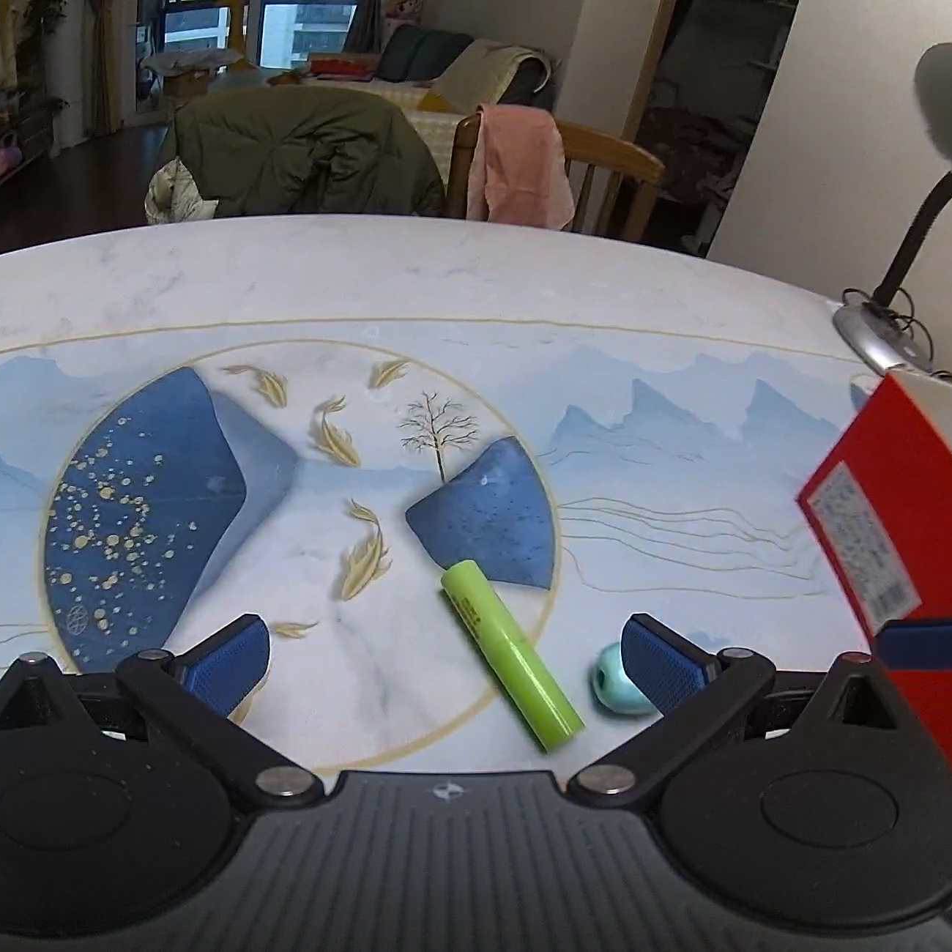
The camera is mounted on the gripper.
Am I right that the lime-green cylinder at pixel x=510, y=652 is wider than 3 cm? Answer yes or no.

no

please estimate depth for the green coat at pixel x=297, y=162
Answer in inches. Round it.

Its depth is about 37 in.

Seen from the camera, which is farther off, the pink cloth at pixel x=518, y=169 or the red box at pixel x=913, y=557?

That would be the pink cloth.

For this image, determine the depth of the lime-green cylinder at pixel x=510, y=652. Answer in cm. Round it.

20 cm or so.

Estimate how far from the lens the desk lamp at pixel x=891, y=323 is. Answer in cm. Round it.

53 cm from the camera.

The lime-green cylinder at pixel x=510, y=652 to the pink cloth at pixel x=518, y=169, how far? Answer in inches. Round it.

Somewhere around 40 in.

